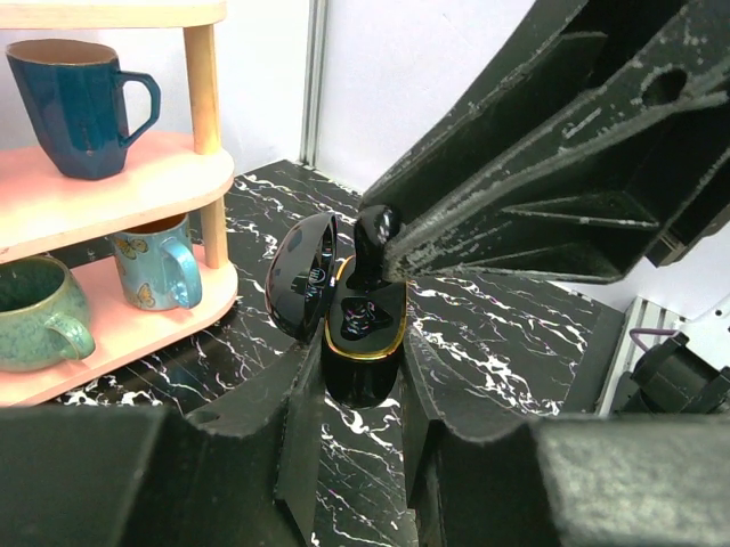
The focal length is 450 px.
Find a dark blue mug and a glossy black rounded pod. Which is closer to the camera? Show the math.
Dark blue mug: pixel (70, 80), depth ≈ 36.9 cm
Glossy black rounded pod: pixel (300, 278), depth ≈ 11.6 cm
Compare the depths: 11.6 < 36.9
Answer: glossy black rounded pod
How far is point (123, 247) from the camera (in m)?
0.474
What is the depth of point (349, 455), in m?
0.459
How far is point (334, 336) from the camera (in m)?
0.121
